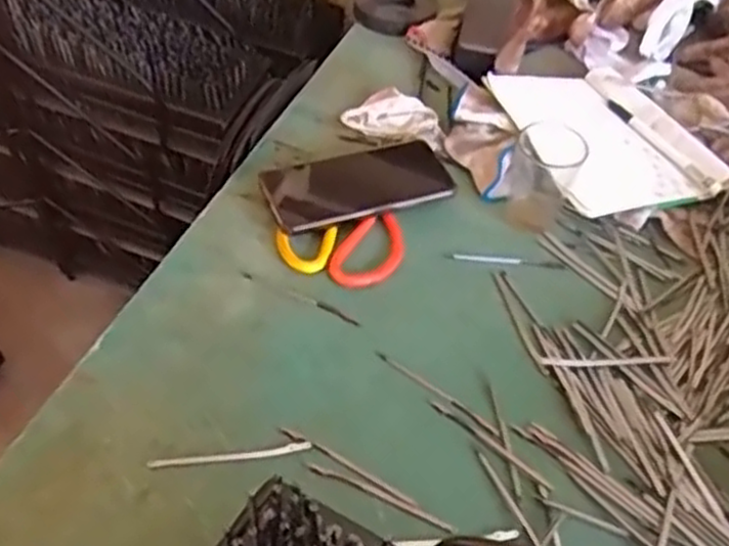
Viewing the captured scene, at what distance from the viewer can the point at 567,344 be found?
60.1 centimetres

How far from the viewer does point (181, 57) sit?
3.285ft

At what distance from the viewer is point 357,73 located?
2.754 feet

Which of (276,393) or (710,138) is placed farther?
(710,138)

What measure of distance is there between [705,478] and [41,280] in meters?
1.18

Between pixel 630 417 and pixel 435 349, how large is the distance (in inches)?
5.77

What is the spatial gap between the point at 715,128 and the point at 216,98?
59.6 centimetres

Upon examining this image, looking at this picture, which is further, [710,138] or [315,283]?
[710,138]

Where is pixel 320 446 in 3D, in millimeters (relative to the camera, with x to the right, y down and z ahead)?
(-29, 118, 528)

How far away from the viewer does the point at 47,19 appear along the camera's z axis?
1.02m

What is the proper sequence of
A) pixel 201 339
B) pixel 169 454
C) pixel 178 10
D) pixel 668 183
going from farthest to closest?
pixel 178 10, pixel 668 183, pixel 201 339, pixel 169 454

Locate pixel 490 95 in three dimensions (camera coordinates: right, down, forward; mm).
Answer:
(126, -177, 777)

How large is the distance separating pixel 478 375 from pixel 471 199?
19.0cm

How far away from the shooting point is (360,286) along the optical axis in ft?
2.06

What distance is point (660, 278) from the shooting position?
659mm

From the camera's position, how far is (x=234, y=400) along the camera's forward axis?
21.51 inches

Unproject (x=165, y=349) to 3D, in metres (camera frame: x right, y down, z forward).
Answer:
(-0.145, 0.056, 0.569)

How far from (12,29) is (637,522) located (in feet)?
3.34

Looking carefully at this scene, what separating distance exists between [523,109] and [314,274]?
29.0 cm

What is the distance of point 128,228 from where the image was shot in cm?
130.6

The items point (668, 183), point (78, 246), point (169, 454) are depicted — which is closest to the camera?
point (169, 454)

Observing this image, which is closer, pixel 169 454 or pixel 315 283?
pixel 169 454

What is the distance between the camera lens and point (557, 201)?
0.70 metres
